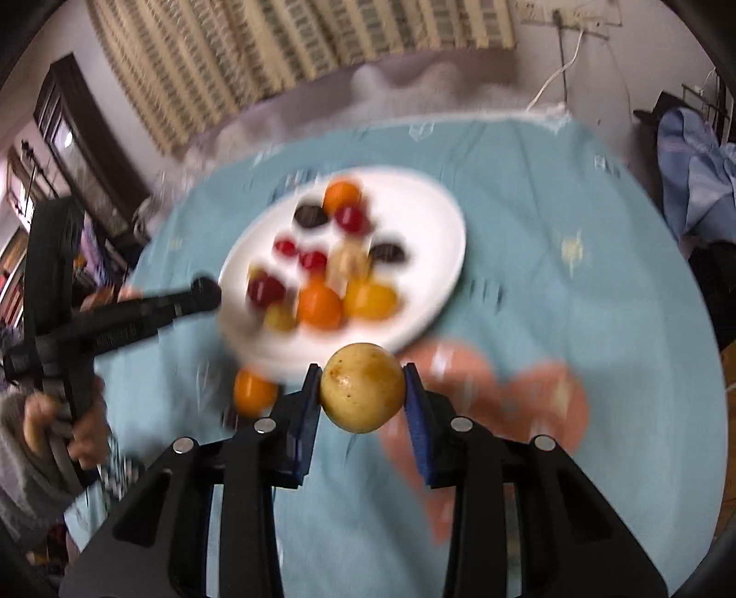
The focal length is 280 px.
If the round yellow fruit @ (361,387) and the small orange @ (254,393) swapped places, would the round yellow fruit @ (361,387) look bigger to the camera afterward?
=> No
If this photo were printed on thin paper and viewed through the back against a light, would the small orange @ (254,393) appear to the left or right of the dark wrinkled fruit @ (384,252)?
=> Right
If a finger tracing straight across the picture must touch the dark wrinkled fruit @ (384,252) before the small orange @ (254,393), does it start from the left or right?
=> Right
